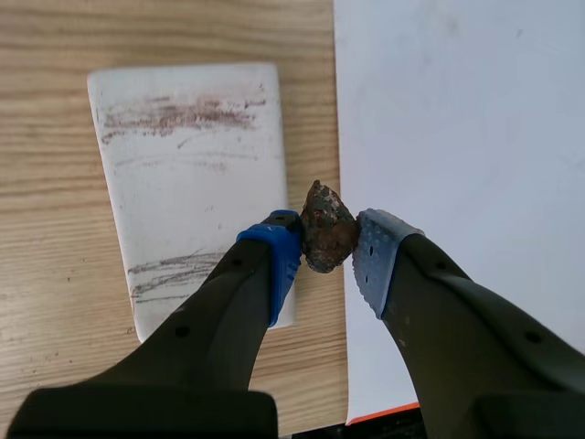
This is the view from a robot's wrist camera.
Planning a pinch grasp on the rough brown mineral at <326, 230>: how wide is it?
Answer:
Looks like 2.0 cm.
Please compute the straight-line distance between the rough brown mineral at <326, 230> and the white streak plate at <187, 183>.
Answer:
Roughly 5.0 cm in a straight line.
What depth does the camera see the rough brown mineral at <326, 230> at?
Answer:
That's 12.8 cm.
